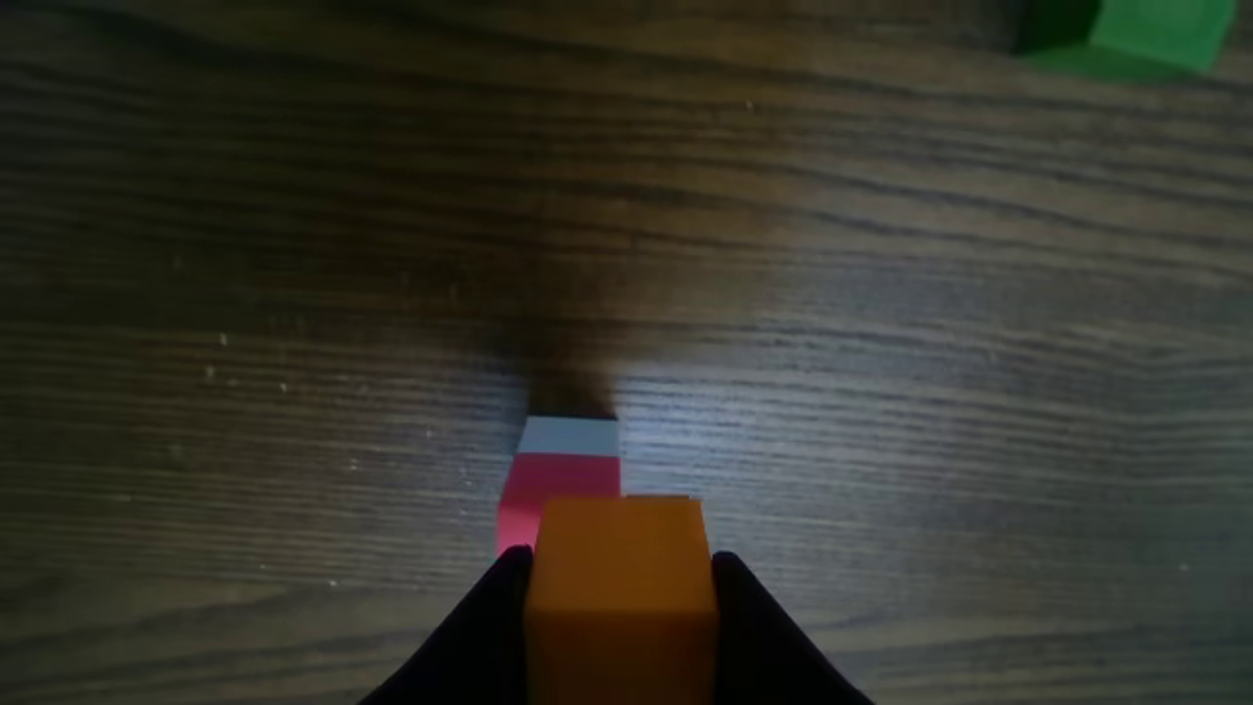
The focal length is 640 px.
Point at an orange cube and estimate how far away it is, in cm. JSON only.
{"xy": [619, 617], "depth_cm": 8.2}
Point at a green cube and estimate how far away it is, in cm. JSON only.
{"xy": [1116, 40], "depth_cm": 12.8}
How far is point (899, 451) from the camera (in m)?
0.18
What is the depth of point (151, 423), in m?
0.18
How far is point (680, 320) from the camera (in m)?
0.17
